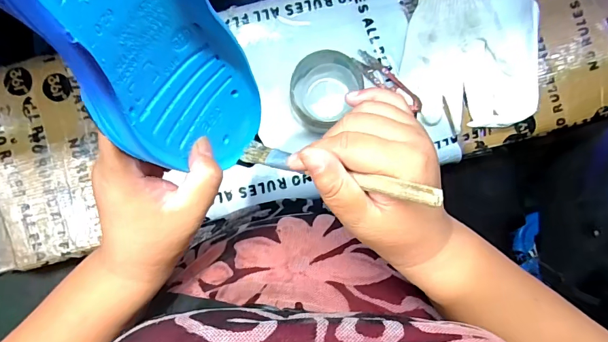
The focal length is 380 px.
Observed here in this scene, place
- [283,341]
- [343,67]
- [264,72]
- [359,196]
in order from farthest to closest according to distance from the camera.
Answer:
[264,72] → [343,67] → [359,196] → [283,341]

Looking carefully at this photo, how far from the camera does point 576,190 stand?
61.4cm

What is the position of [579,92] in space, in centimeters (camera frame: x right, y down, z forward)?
(35.4, -9.9, 51.0)

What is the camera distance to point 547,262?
68.5cm

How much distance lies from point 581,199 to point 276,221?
0.521 meters

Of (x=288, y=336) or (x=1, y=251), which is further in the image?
(x=1, y=251)

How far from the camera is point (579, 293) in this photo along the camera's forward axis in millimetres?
608

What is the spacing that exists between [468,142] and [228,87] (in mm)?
349

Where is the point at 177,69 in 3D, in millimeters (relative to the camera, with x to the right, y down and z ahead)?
(-71, -57, 222)

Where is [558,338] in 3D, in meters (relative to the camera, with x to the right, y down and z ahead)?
(0.177, 0.117, 0.261)

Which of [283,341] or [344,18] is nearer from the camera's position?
[283,341]

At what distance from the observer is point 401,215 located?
0.756ft

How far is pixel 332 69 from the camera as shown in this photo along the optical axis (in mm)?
448

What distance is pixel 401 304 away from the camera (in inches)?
11.57

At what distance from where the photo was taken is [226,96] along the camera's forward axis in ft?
0.877

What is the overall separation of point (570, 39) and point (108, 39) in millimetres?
550

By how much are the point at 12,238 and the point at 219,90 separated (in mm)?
385

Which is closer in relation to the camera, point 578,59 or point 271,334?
point 271,334

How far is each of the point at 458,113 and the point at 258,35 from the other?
265 mm

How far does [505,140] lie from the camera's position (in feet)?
1.649

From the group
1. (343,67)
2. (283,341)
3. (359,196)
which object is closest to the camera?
(283,341)

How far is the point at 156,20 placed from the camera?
19.0 cm

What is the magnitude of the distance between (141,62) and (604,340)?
365mm
